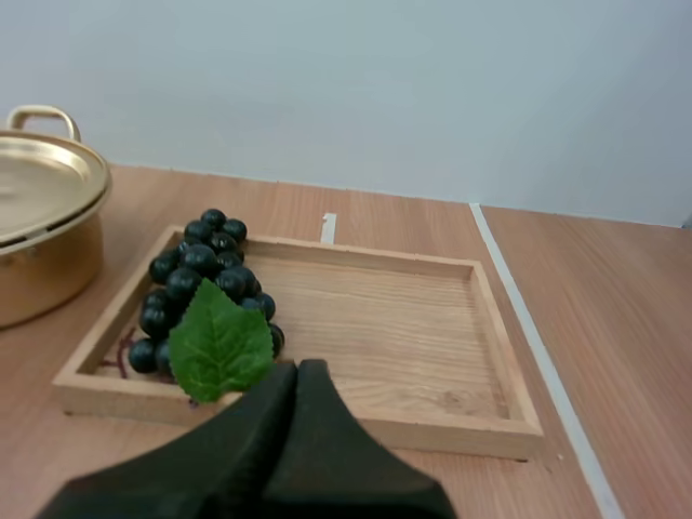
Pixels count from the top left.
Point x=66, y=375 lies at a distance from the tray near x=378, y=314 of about 19.5 centimetres.
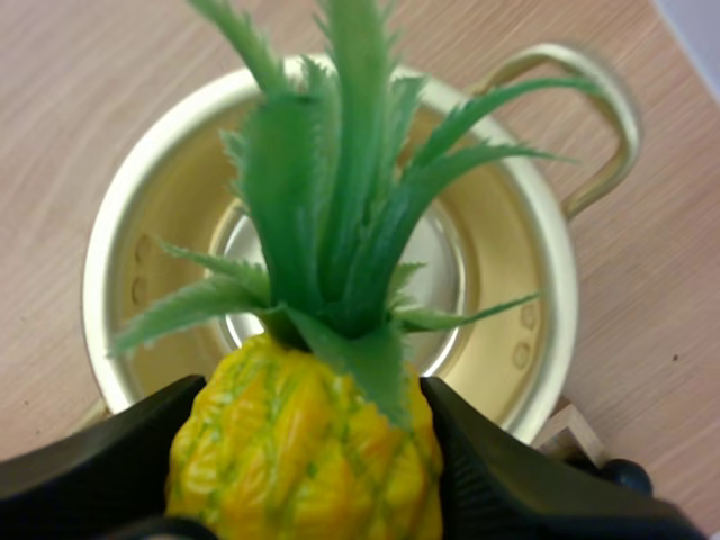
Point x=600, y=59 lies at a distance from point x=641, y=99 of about 2.9 centimetres.
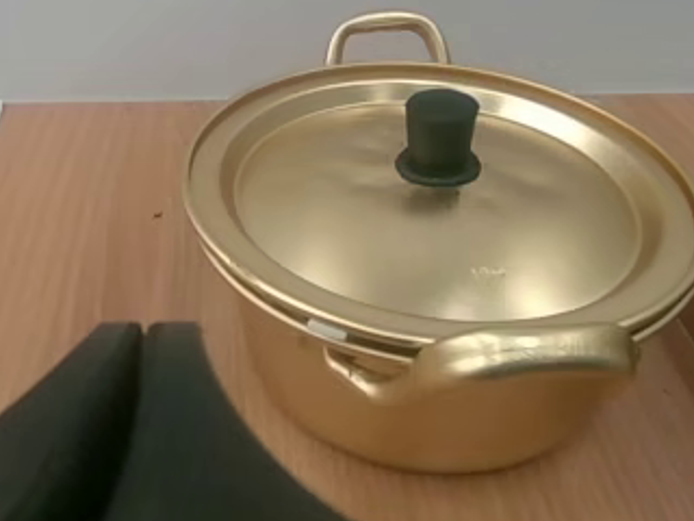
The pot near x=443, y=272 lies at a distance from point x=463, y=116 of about 5.3 centimetres.
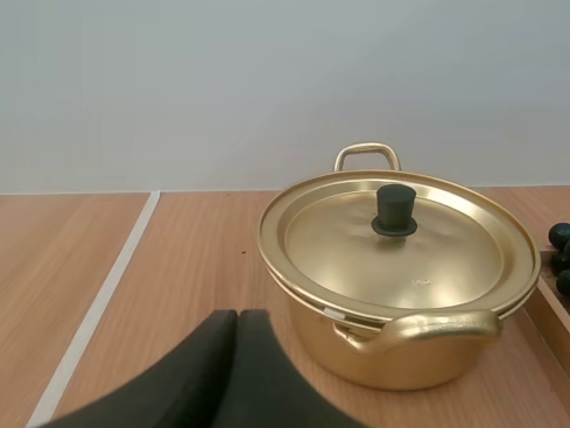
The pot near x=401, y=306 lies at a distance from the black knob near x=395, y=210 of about 6.3 centimetres.
